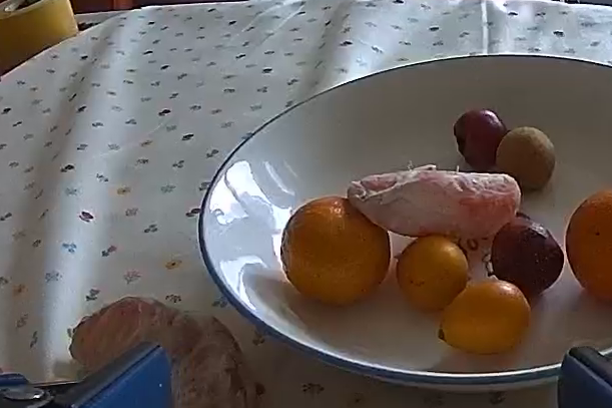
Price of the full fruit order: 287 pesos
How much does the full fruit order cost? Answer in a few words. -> 287 pesos
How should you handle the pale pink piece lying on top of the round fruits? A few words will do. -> Gently, without squeezing it
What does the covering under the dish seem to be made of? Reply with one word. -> Fabric
Before I do anything, I need to know how wide the pale pink segment at (435, 201) is. No need to be exact. Say it as you would aloud. -> two centimetres
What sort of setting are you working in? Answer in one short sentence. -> I'm at a table covered with a patterned white cloth.
